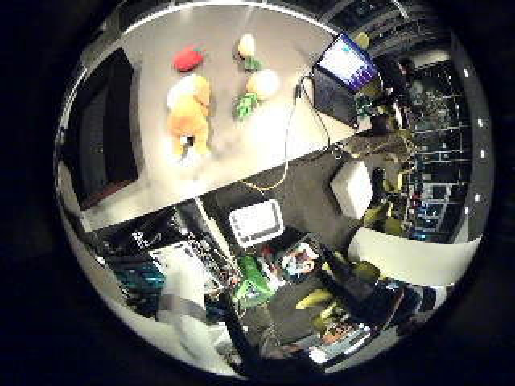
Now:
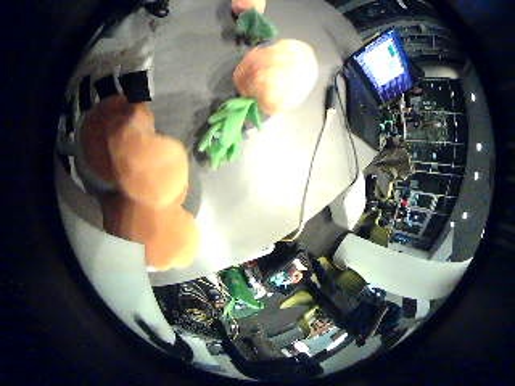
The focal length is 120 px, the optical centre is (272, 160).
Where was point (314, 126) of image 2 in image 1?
[287, 107]
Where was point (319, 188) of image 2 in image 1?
[296, 141]
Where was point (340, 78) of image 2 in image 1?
[306, 79]
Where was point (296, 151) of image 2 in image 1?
[277, 119]
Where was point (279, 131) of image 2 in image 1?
[267, 109]
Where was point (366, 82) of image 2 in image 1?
[333, 78]
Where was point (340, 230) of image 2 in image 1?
[351, 225]
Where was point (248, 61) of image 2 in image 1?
[250, 81]
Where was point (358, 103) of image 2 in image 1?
[324, 93]
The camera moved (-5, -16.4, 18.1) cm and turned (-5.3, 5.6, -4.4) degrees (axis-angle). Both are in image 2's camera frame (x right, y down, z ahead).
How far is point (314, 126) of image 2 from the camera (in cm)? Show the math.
Match in image 1: (287, 107)
Lens distortion: small
Corrected for the turn = (287, 107) rotated by (5.3, -5.6, 4.4) degrees = (280, 95)
Disparity in x = 280 − 314 = -34 px
Pixels from centre = 280 − 272 = 8 px
Depth = (focal length × move right − pixels from centre × move ahead) / disparity = (120 × (-5) − 8 × 18.1) / (-34) = (-600 − 144.8) / (-34) = -744.8 / (-34) = 21.9 cm
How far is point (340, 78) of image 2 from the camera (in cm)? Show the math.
Match in image 1: (306, 79)
Lens distortion: too large to triangulate
Depth ≈ 27.7 cm
